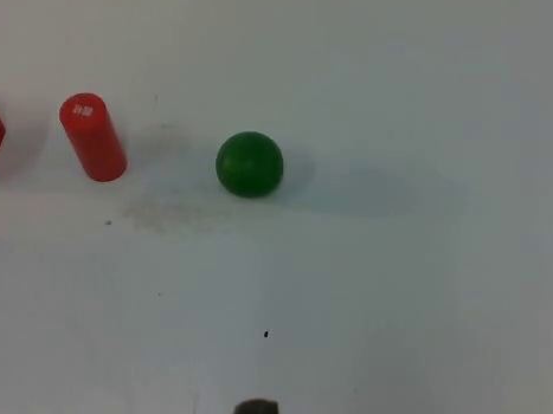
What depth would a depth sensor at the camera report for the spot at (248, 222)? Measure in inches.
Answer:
18.8
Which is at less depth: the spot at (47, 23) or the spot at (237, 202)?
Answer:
spot at (237, 202)
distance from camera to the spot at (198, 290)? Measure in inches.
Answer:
17.9
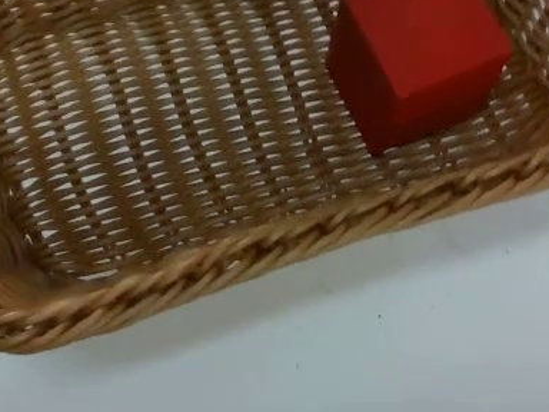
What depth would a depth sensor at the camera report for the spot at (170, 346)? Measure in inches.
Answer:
17.5
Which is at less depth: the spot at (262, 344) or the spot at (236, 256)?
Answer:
spot at (236, 256)
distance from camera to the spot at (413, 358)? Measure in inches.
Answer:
18.1
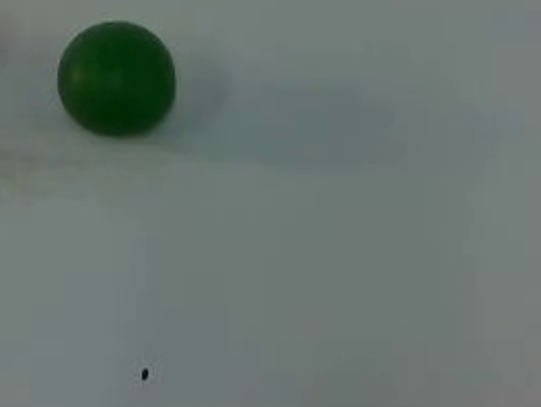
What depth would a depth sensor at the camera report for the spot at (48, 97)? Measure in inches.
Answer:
19.3
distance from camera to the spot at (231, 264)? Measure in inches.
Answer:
18.1
